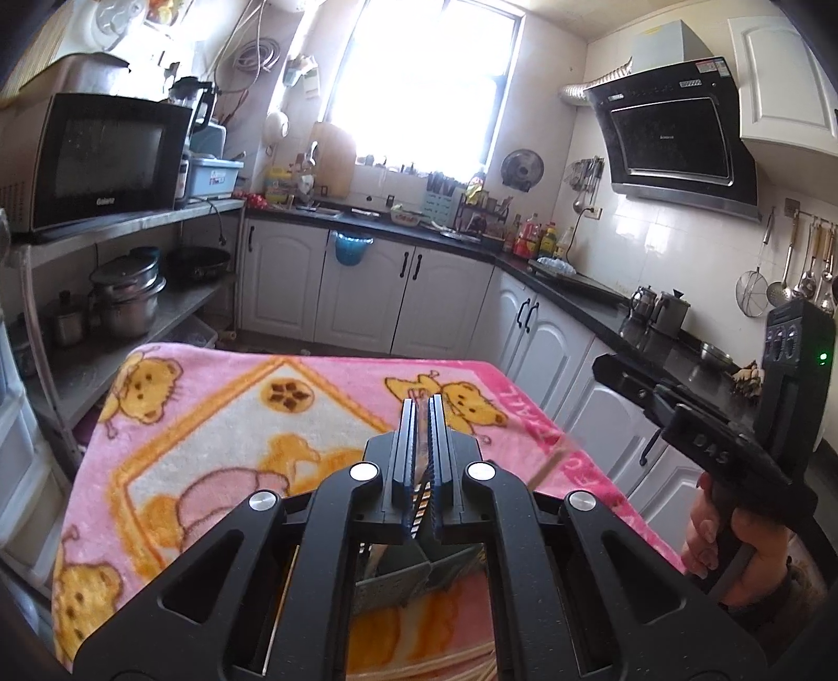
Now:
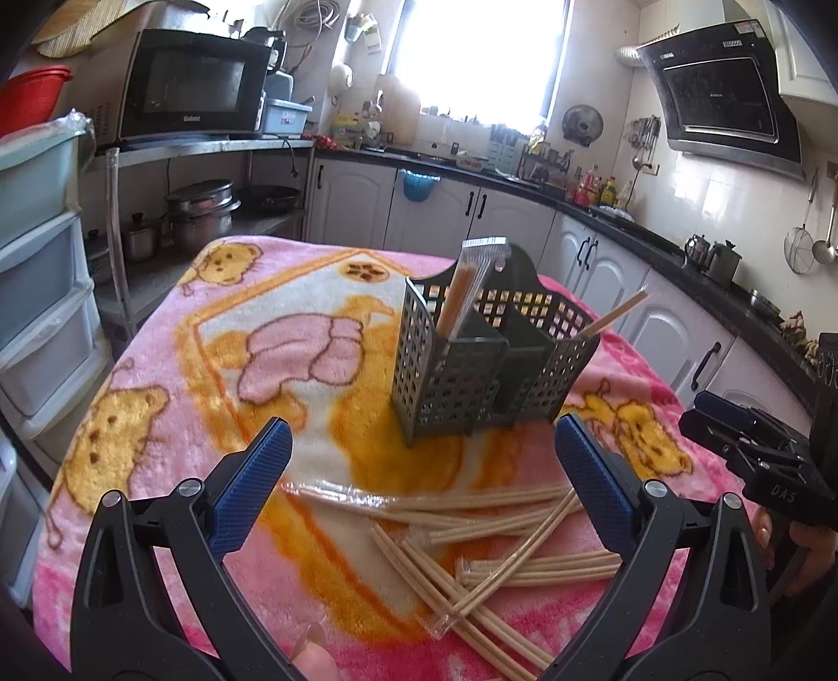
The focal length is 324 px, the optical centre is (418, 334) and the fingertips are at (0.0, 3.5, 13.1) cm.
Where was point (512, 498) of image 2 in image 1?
[449, 661]
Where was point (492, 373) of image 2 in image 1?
[423, 562]
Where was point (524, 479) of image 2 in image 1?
[459, 640]
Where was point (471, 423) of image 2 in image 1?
[406, 597]
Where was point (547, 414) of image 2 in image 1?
[483, 565]
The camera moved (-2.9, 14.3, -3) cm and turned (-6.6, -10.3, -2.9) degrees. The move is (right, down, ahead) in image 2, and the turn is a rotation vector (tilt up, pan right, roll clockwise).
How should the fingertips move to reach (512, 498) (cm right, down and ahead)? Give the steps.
Match in image 1: (449, 661)
Lens distortion: too large to triangulate
Depth ≈ 23.4 cm
Right of the camera ≈ 7.8 cm
Down from the camera ≈ 13.6 cm
From the fingertips = (right, down, depth) - fingertips = (7.8, 13.6, 23.4) - (0.0, 3.5, 13.1) = (7.8, 10.1, 10.3) cm
Between the fingers? no
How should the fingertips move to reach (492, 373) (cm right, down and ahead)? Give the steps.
Match in image 1: (423, 562)
Lens distortion: too large to triangulate
Depth ≈ 25.1 cm
Right of the camera ≈ 5.9 cm
Down from the camera ≈ 3.1 cm
From the fingertips = (right, down, depth) - fingertips = (5.9, 3.1, 25.1) - (0.0, 3.5, 13.1) = (5.9, -0.4, 12.0) cm
Between the fingers? no
